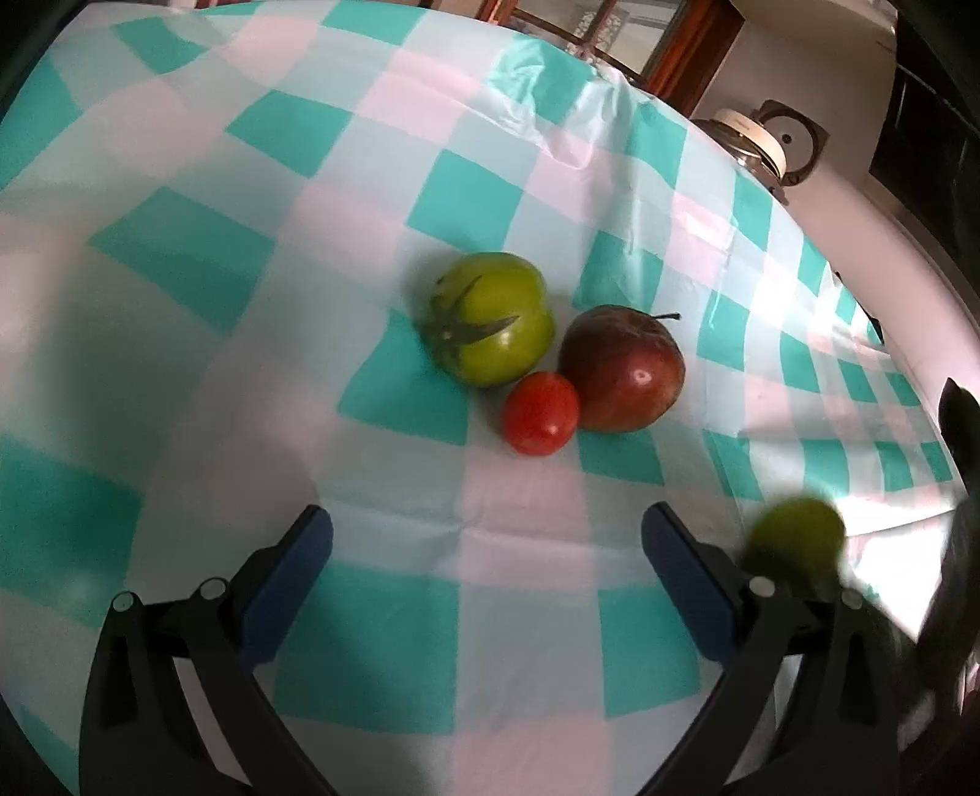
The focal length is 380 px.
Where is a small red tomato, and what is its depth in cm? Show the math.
Pixel: (541, 413)
Endpoints: (539, 371), (539, 456)
Size in pixels = 456 - 371 = 85 px
Real size ≈ 3.5 cm
Depth = focal length * real size / size in pixels = 380 * 3.5 / 85 = 15.6 cm
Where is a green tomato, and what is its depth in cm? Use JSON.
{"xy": [490, 318], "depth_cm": 14.3}
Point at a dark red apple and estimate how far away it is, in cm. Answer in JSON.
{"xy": [622, 367], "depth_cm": 15.3}
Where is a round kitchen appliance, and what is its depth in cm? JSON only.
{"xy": [757, 138], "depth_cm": 54.1}
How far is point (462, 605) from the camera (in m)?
0.113
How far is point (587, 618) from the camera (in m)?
0.124
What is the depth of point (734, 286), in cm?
24.4
